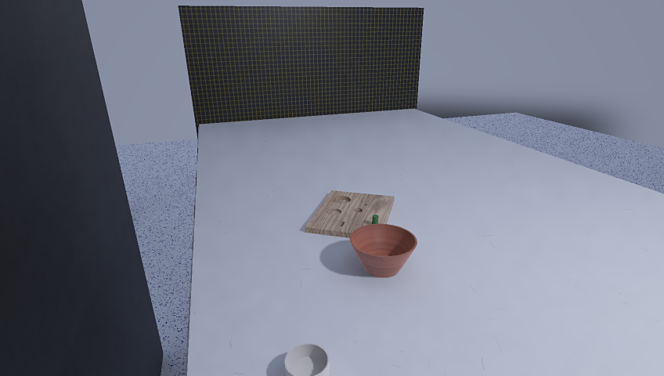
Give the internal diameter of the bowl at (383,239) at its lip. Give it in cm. 7.7 cm
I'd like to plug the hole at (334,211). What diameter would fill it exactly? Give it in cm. 2.4 cm
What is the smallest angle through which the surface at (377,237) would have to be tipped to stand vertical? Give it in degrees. 25°
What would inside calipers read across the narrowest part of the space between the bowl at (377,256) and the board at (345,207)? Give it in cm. 3.3 cm
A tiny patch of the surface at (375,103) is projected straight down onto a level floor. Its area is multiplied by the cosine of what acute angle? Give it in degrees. 90°
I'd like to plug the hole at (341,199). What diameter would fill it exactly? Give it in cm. 3.3 cm
